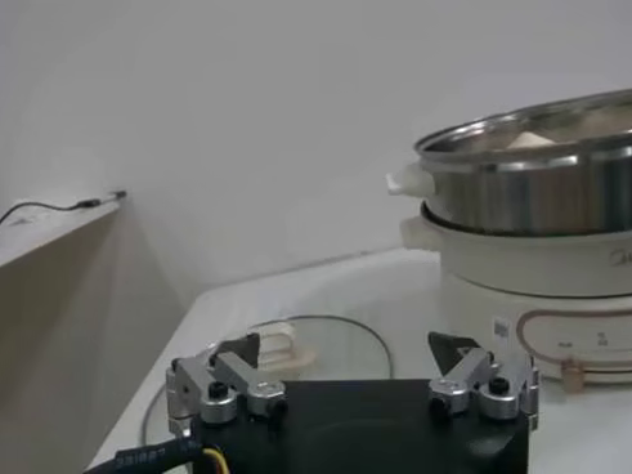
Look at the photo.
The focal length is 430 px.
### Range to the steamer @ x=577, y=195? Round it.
12 inches

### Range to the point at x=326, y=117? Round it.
29 inches

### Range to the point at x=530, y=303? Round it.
14 inches

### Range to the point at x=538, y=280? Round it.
14 inches

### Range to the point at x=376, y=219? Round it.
31 inches

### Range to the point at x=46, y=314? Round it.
35 inches

